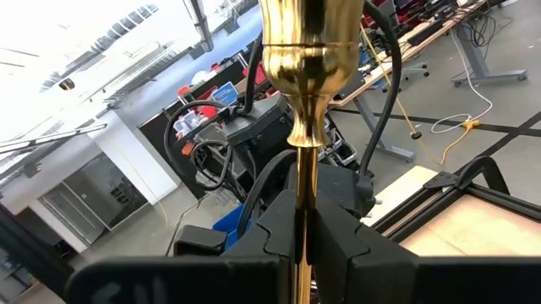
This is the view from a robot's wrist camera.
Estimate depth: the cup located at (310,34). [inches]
2.9 inches

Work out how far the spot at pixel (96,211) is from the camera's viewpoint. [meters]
5.158 meters

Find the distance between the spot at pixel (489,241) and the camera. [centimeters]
46.1 centimeters

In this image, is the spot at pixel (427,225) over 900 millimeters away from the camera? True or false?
false

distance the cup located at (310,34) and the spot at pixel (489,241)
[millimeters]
561 millimeters

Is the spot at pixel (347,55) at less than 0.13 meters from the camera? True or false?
true

